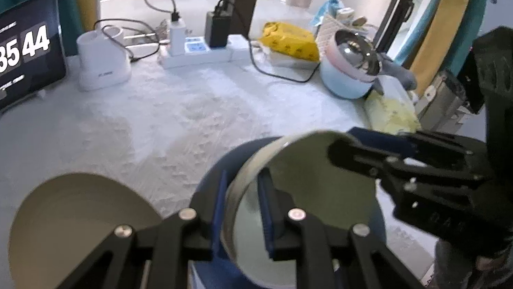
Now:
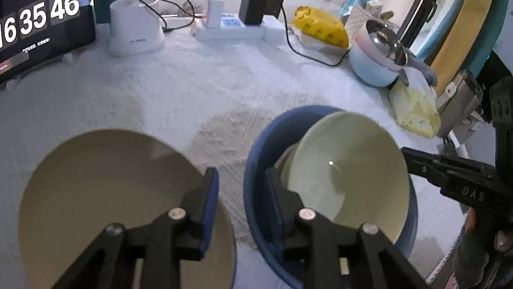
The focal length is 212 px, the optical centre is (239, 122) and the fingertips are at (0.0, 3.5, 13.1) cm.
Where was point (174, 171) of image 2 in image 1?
[138, 210]
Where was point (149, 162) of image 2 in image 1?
[117, 202]
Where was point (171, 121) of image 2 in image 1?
[136, 157]
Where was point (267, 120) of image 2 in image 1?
[230, 149]
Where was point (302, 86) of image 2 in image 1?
[268, 109]
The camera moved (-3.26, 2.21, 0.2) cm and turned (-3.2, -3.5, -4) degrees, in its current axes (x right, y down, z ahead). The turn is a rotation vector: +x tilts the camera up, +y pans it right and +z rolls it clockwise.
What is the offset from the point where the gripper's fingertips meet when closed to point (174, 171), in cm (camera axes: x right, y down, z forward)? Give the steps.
In image 1: (138, 210)
Lens distortion: too large to triangulate
Depth ≈ 17.3 cm
Right of the camera ≈ -5.6 cm
Down from the camera ≈ 4.3 cm
From the fingertips = (right, down, depth) - fingertips = (-5.6, 4.3, 17.3) - (0.0, 3.5, 13.1) = (-5.6, 0.8, 4.2) cm
Is that point where the fingertips would close? no
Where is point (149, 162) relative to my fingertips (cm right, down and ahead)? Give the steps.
In image 1: (117, 202)
Lens distortion: too large to triangulate
Depth ≈ 17.4 cm
Right of the camera ≈ -8.0 cm
Down from the camera ≈ 3.5 cm
From the fingertips = (right, down, depth) - fingertips = (-8.0, 3.5, 17.4) - (0.0, 3.5, 13.1) = (-8.0, 0.0, 4.3) cm
Is that point where the fingertips would close? no
